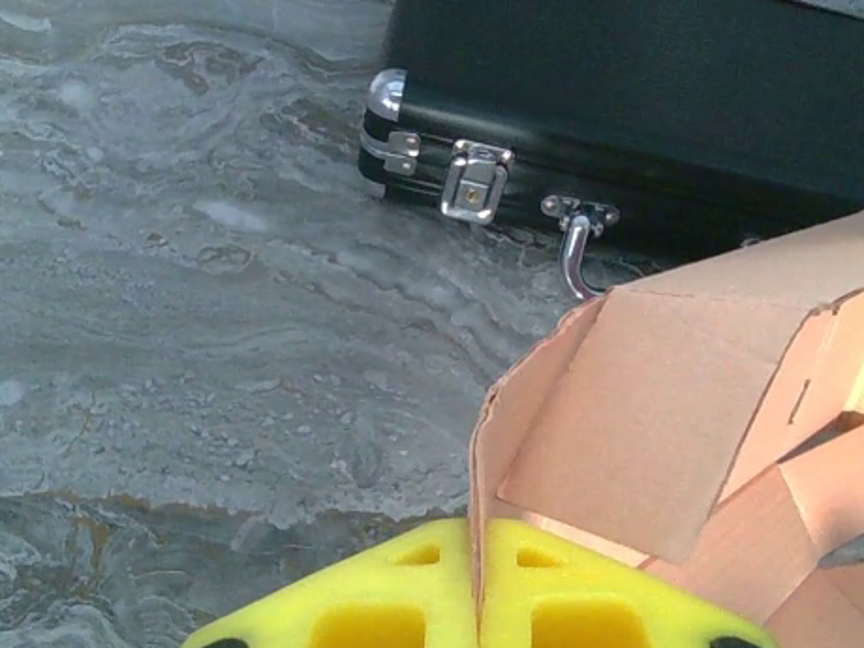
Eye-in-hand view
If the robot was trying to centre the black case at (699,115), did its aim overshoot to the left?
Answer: yes
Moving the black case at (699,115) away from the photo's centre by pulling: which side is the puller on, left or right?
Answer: right
